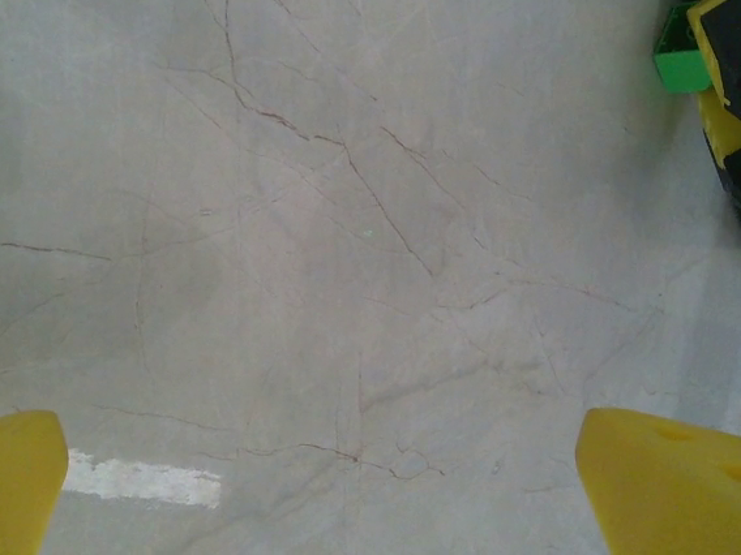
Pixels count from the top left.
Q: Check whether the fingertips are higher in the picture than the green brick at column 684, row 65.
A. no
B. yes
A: A.
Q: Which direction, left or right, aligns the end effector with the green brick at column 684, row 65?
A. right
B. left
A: A.
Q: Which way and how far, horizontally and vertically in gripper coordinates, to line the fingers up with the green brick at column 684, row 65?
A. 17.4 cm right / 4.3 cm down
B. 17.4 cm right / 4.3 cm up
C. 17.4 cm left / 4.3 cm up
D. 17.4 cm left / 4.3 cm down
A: B.
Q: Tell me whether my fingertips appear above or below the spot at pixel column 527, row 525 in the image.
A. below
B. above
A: B.
